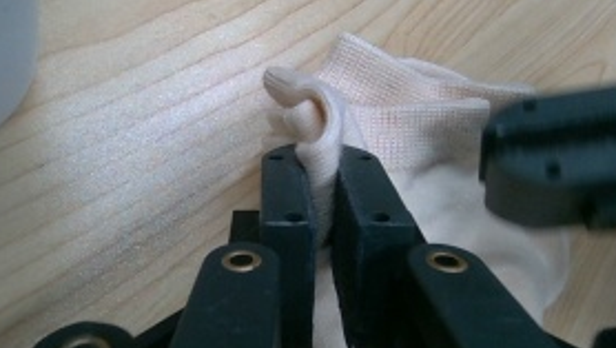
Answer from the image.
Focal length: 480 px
[INFO] real distance the point at (154,136) to the point at (486,65): 14.2 centimeters
[INFO] the point at (499,54) vs the point at (597,287) depth delta: 3.8 centimeters
[INFO] closer one (the point at (160,49), the point at (286,12)): the point at (160,49)
[INFO] estimated 3D distance, the point at (499,54) to the point at (160,49): 14.4 centimeters
[INFO] camera-to-point at (154,136) distance: 12.8 centimeters
[INFO] the point at (486,65) compared to the point at (428,87), nearer: the point at (428,87)
